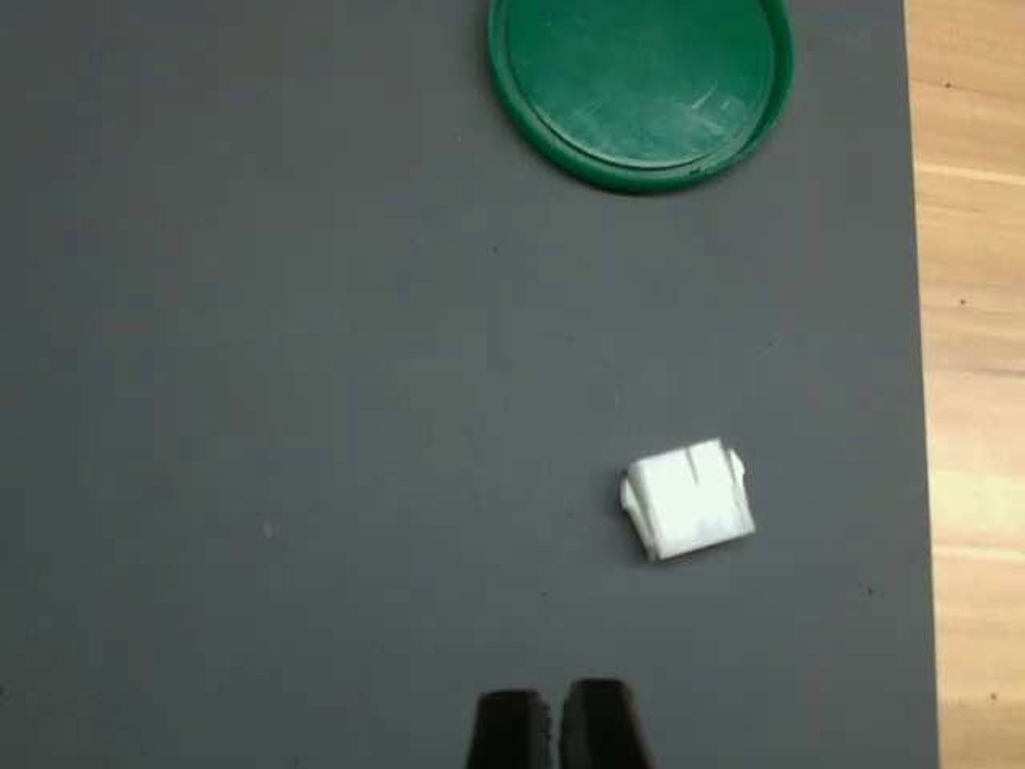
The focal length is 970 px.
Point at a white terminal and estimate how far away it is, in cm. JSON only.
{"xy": [689, 502], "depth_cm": 23.9}
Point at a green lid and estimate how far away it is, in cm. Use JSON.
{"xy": [641, 80], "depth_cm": 27.7}
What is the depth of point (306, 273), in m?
0.252
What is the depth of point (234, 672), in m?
0.225
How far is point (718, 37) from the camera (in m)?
0.286
